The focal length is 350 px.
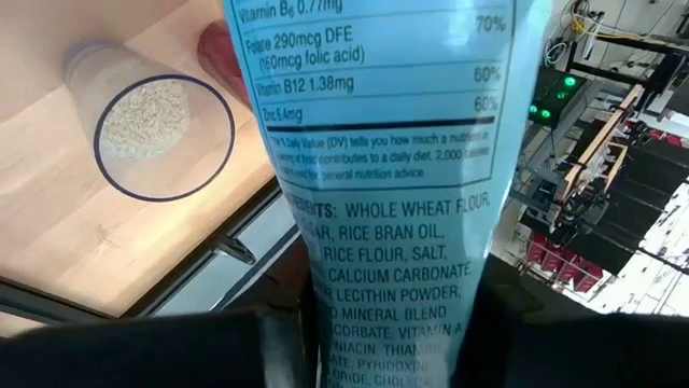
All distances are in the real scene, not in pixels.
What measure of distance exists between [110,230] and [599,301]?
4.394m

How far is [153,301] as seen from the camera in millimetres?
453

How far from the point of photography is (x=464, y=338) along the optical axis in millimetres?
72

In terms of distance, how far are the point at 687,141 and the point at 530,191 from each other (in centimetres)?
141.0

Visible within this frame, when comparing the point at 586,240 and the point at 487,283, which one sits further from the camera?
the point at 586,240

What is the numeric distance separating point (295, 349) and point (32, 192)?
0.360 m

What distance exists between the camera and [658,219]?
3.144 meters

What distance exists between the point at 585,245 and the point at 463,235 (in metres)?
4.030

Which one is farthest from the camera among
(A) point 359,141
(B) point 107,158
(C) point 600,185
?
(C) point 600,185

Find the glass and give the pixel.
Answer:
(162, 124)

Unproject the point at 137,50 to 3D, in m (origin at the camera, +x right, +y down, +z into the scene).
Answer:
(-0.183, -0.126, 0.307)

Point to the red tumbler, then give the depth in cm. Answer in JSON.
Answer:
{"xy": [219, 52], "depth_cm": 33.3}

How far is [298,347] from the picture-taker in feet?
0.208

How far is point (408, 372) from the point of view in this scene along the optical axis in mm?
74

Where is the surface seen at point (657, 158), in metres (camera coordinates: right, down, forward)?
(2.804, -0.299, 3.083)

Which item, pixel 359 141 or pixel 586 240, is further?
pixel 586 240

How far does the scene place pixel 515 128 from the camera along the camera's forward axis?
2.48 inches

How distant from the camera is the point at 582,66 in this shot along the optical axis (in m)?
3.399

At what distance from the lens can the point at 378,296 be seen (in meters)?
0.069
